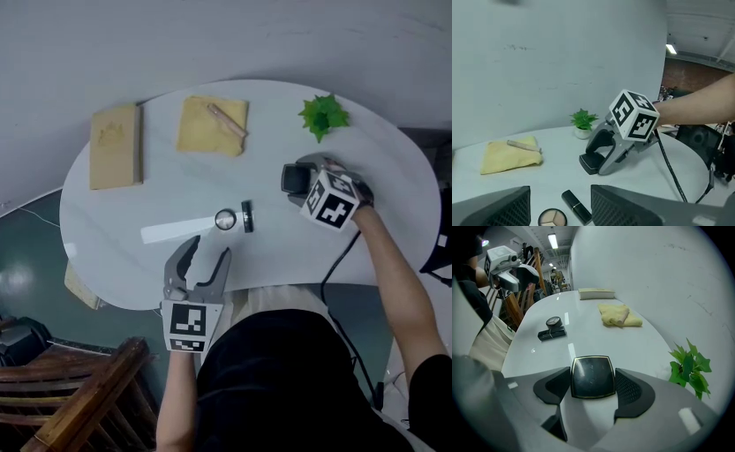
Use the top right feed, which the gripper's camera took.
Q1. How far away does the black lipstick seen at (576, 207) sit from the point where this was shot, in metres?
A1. 0.185 meters

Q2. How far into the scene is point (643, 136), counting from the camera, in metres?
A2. 0.258 meters

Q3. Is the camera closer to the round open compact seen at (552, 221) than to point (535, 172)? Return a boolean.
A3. True

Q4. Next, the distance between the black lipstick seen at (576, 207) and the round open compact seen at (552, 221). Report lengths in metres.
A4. 0.049 meters

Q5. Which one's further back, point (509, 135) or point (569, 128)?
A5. Point (569, 128)

